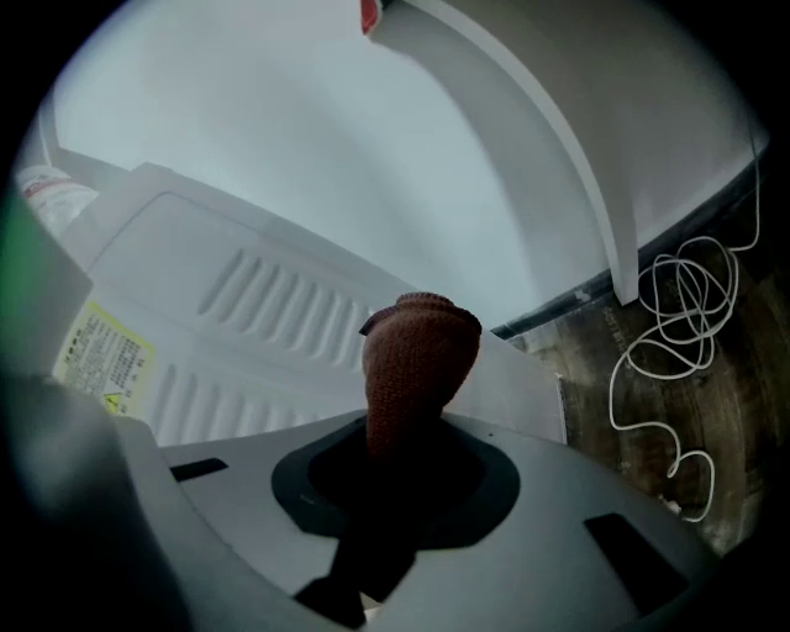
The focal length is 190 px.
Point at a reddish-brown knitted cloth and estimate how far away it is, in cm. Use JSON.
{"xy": [424, 341], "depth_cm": 7.8}
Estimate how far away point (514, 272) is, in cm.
36.4
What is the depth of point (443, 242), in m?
0.332
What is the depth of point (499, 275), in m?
0.380
